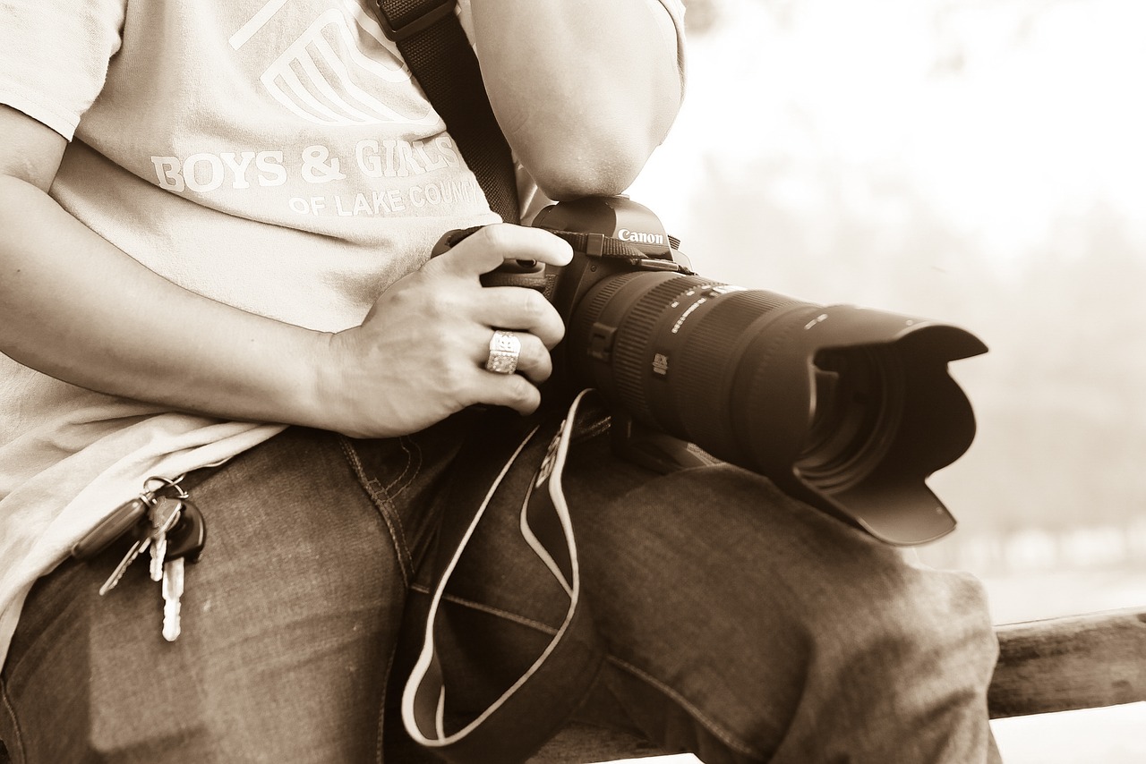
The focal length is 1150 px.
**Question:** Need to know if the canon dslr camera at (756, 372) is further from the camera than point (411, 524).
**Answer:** no

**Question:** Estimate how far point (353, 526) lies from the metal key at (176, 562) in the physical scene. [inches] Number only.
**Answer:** 3.9

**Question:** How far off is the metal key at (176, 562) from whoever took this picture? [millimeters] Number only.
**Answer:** 615

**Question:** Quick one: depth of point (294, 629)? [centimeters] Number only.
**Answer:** 62.7

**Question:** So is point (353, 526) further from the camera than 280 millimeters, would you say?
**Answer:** yes

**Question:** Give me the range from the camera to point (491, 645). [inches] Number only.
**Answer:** 26.1

